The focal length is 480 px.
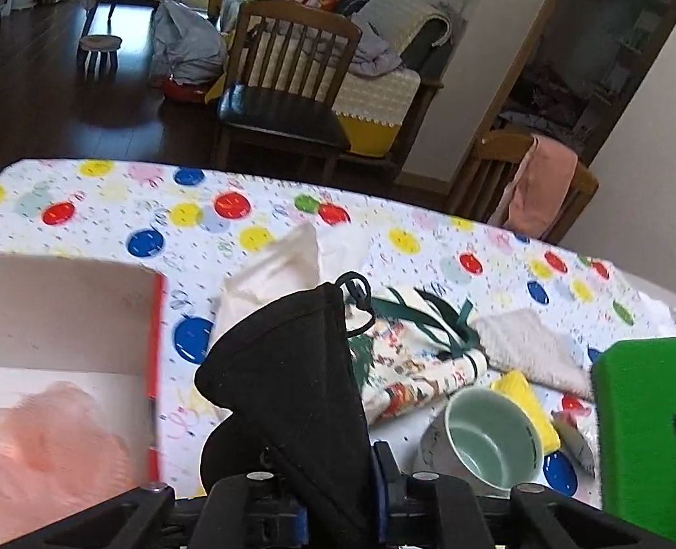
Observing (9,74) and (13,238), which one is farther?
(9,74)

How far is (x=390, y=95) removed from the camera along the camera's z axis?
1.883 meters

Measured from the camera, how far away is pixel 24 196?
44.7 cm

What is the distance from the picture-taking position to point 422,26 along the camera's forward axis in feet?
6.006

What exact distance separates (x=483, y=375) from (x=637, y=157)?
99.3 centimetres

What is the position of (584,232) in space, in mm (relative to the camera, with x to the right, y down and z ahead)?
(690, -136, 1239)

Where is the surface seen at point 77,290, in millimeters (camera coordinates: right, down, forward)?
(-166, 6, 278)

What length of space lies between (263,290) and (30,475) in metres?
0.283

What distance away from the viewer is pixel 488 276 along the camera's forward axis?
0.609m

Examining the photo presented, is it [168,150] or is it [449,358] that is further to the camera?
[168,150]

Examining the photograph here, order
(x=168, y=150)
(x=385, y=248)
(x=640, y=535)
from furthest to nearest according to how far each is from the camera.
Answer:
1. (x=168, y=150)
2. (x=385, y=248)
3. (x=640, y=535)

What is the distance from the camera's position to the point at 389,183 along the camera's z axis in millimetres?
2251

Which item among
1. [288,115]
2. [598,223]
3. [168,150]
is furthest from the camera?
[168,150]

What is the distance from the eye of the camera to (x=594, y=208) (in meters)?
1.210

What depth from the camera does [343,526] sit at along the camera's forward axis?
0.325 ft

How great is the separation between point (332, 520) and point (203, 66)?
7.961 feet

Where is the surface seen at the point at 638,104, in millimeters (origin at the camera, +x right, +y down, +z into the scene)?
(797, -486, 1069)

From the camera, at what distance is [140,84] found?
7.908 feet

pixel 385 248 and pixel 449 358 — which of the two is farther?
pixel 385 248

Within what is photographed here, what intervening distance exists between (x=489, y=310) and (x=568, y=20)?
12.983ft

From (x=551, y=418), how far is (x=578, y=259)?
397mm

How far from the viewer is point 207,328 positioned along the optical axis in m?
0.400

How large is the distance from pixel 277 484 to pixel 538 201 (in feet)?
4.055
